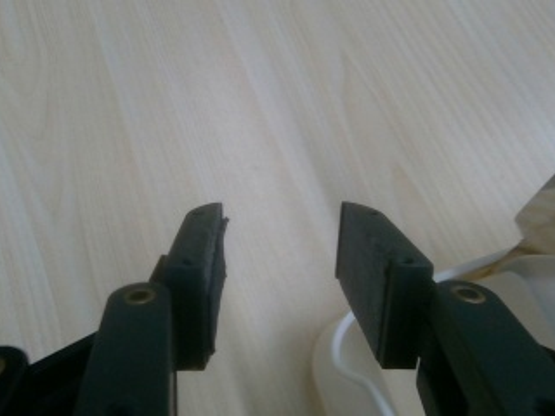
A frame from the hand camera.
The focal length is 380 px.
Query: Depth estimate for point [339, 359], please. Roughly is fine. Spell it out.
Result: fourteen centimetres
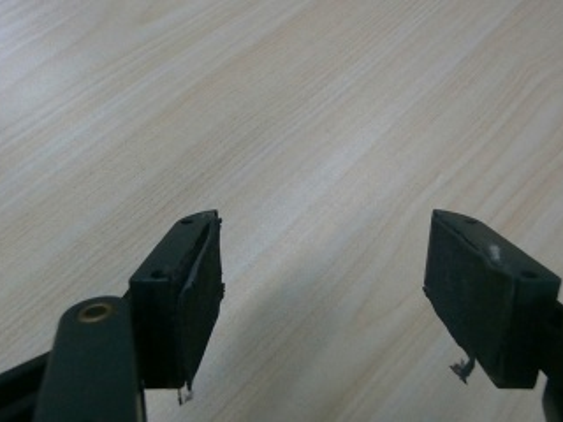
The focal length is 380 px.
Query: Depth estimate for point [410, 92], please. Roughly is fine. Spell it out.
Result: eighteen centimetres
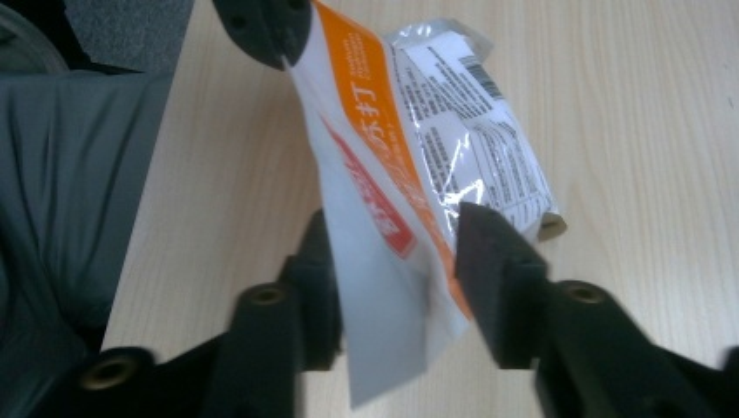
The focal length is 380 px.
Query: Depth estimate for point [671, 84], please. Roughly is fine. Spell it out.
Result: twenty-seven centimetres
